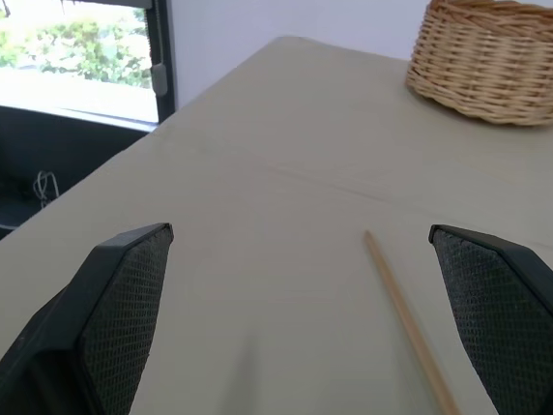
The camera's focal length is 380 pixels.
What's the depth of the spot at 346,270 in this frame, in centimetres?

Depth: 24 centimetres.

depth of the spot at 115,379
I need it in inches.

The camera is 3 inches from the spot at 115,379.

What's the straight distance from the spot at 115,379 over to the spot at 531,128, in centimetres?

Close to 53 centimetres.

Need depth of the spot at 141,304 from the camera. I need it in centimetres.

I'd say 8 centimetres.

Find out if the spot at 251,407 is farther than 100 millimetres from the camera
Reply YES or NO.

YES.

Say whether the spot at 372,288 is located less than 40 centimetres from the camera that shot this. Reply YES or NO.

YES.

